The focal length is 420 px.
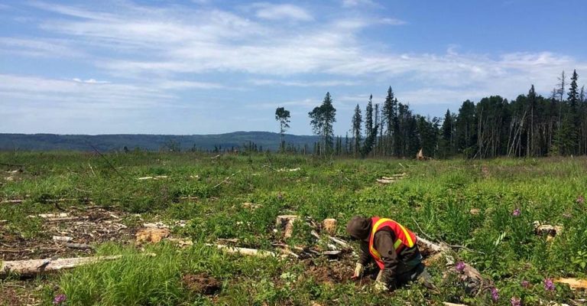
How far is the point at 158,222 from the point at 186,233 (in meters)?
1.59

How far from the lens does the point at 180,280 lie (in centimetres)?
500

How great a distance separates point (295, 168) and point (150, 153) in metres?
14.1

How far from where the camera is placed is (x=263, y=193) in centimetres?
1195

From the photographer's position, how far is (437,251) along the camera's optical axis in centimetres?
610

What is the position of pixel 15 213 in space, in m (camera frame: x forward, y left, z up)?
(8.78, 5.79, -1.27)

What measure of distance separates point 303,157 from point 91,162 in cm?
1486

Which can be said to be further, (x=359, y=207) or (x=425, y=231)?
(x=359, y=207)

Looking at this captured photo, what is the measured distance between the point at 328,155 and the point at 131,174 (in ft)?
57.9

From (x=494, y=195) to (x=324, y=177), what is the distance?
6.69 metres

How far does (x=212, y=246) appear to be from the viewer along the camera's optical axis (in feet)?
20.7

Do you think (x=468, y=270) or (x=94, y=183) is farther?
(x=94, y=183)

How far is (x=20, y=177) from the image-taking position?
1655cm

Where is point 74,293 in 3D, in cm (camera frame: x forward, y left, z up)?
(432, 225, -144)

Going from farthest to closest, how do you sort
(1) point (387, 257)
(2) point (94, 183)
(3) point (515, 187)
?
(2) point (94, 183), (3) point (515, 187), (1) point (387, 257)

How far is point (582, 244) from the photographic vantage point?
219 inches

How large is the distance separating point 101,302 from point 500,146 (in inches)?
3227

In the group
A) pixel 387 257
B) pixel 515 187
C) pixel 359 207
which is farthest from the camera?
pixel 515 187

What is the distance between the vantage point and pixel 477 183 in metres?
12.2

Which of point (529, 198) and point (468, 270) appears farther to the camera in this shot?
point (529, 198)

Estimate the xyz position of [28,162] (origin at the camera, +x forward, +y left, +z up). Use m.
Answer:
(23.22, 14.60, -0.53)

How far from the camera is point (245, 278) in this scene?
5.31 metres

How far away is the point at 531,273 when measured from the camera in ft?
16.5
